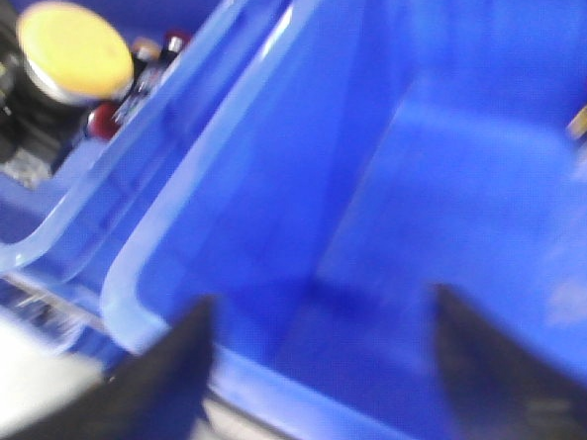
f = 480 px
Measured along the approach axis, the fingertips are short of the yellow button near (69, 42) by 76 millimeters.
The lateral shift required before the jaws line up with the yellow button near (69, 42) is 85 millimeters left.
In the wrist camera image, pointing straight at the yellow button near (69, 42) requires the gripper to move up.
